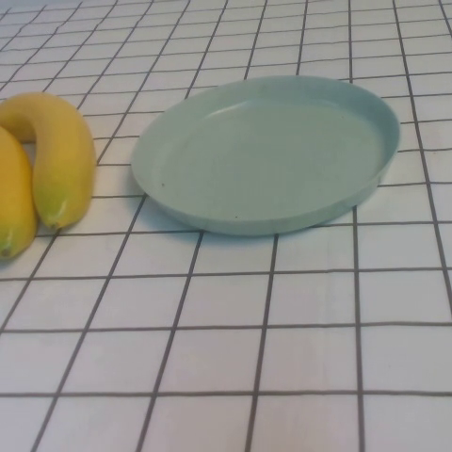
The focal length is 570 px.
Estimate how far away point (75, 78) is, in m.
0.562
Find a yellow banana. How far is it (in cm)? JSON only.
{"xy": [42, 118], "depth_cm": 40.1}
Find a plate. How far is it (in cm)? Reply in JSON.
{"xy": [270, 154], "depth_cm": 41.8}
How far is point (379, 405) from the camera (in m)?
0.258
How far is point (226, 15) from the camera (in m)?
0.658
